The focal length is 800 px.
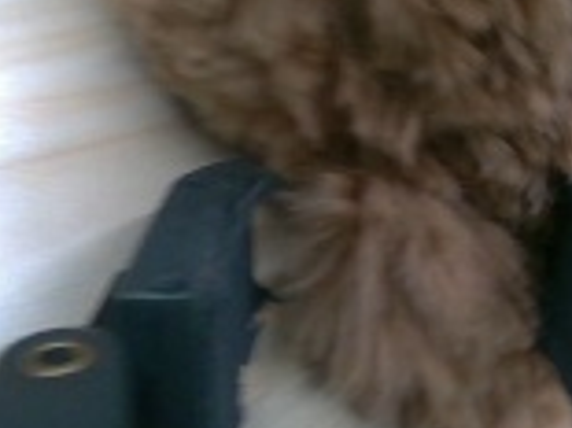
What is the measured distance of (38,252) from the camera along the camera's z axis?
0.11 meters

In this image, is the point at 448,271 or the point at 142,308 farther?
the point at 448,271

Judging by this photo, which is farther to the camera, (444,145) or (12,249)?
(12,249)

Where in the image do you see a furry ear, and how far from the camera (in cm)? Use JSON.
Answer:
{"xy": [407, 315], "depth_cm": 9.6}

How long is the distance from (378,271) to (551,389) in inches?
1.11

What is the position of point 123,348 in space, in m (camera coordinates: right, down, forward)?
(-0.014, 0.012, 0.071)

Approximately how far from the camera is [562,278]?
3.58 inches

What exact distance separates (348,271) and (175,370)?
2.9cm

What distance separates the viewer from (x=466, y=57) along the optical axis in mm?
83

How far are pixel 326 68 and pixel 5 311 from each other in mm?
54

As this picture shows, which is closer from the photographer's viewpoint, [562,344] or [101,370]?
[101,370]

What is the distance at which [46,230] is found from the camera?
0.12m

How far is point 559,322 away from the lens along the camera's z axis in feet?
0.30

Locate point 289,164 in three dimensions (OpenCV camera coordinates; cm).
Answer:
(0.1, -0.6, 9.9)

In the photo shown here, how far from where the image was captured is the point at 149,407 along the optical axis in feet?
0.24

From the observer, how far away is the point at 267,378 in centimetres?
10.0

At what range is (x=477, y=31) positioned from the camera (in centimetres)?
8.1

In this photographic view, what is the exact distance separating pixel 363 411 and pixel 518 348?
0.82 inches
